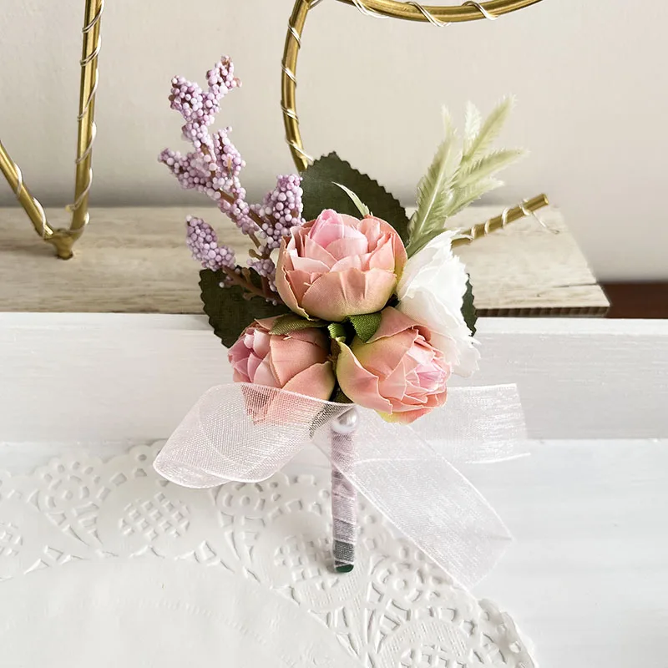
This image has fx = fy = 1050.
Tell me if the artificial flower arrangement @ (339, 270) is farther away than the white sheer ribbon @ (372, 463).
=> no
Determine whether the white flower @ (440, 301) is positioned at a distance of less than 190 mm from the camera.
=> no
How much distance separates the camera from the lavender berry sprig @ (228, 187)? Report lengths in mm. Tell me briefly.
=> 267 mm.
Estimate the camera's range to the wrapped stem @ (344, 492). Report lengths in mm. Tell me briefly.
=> I'd say 295 mm.
